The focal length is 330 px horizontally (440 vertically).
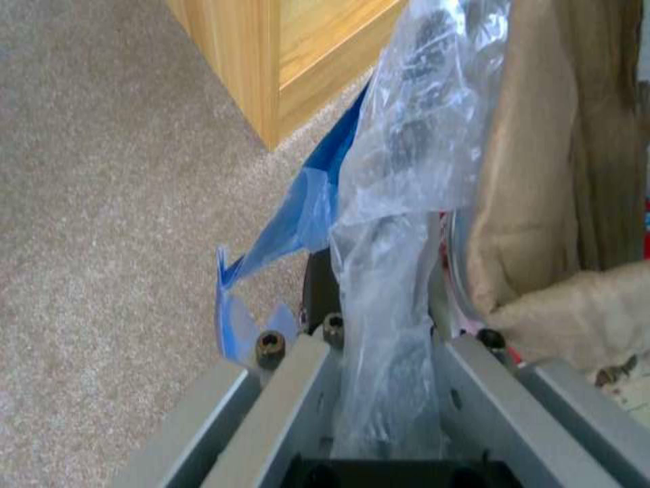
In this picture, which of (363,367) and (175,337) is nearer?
(363,367)

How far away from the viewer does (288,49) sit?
413 mm

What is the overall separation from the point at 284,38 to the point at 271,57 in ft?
0.12

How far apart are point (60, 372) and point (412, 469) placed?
0.45 m

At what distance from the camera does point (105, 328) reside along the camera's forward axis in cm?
39.6

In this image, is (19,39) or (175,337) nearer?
(175,337)

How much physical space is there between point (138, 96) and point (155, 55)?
6.4cm

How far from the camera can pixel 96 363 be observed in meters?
0.38

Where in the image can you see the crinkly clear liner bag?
(400, 224)

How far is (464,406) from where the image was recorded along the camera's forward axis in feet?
0.28

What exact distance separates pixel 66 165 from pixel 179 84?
0.586 ft

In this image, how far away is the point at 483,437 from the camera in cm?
7.8

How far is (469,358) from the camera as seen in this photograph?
0.278 ft

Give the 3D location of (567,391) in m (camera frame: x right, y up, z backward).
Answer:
(0.055, -0.024, -0.074)

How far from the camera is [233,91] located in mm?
503

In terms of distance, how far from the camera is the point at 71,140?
1.507ft

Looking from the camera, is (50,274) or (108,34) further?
(108,34)

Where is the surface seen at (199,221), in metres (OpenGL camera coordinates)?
(-0.172, 0.025, -0.452)
